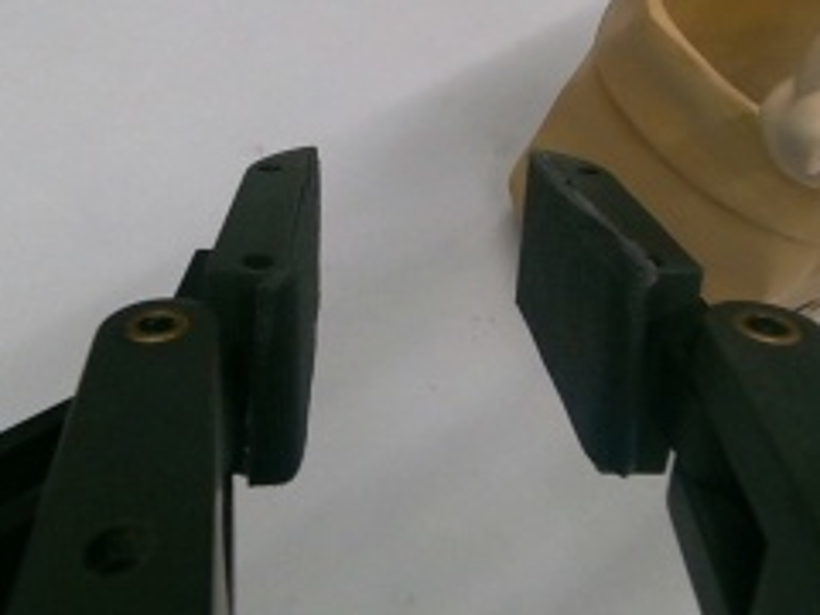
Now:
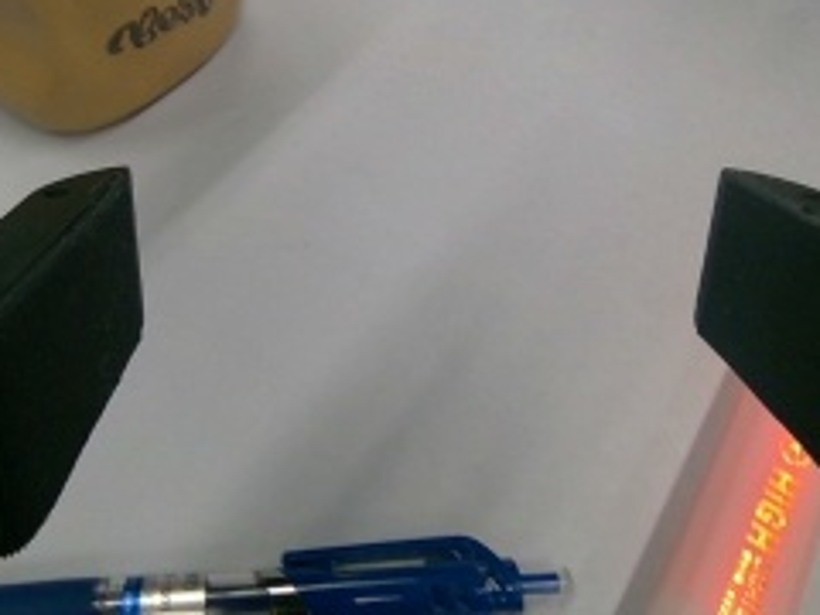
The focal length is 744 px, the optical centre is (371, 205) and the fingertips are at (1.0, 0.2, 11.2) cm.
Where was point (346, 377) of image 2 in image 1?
out of view
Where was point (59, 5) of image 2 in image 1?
[797, 272]
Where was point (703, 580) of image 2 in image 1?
out of view
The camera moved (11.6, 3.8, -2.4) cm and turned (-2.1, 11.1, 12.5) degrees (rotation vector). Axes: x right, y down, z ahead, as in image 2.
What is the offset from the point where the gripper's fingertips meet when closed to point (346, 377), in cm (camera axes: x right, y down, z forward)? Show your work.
Same point in image 1: out of view, so can't triangulate
Depth by eye ≈ 17.9 cm
Right of the camera = (x - centre x) · depth / focal length = (346 - 371) · 17.9 / 744 = -0.6 cm
Down from the camera = (y - centre y) · depth / focal length = (377 - 205) · 17.9 / 744 = 4.1 cm
From the fingertips = (right, down, depth) - fingertips = (-0.6, 4.1, 17.9) - (1.0, 0.2, 11.2) = (-1.6, 3.9, 6.7) cm
Between the fingers? no
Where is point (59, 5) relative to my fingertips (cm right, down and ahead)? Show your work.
Same point in image 1: (797, 272)
Lens distortion: small
Corrected for the turn = (797, 272) rotated by (2.1, -11.1, -12.5) degrees = (625, 169)
Shift in x = 625 - 59 = 566 px
Pixels from centre = 625 - 371 = 254 px
Depth = (focal length · move right - pixels from centre · move ahead) / shift = (744 · 11.6 - 254 · (-2.4)) / 566 = (8630.4 - (-609.6)) / 566 = 9240 / 566 = 16.3 cm
Right of the camera = (x - centre x) · depth / focal length = (59 - 371) · 16.3 / 744 = -6.8 cm
Down from the camera = (y - centre y) · depth / focal length = (5 - 205) · 16.3 / 744 = -4.4 cm
From the fingertips = (right, down, depth) - fingertips = (-6.8, -4.4, 16.3) - (1.0, 0.2, 11.2) = (-7.8, -4.6, 5.1) cm
Between the fingers? no
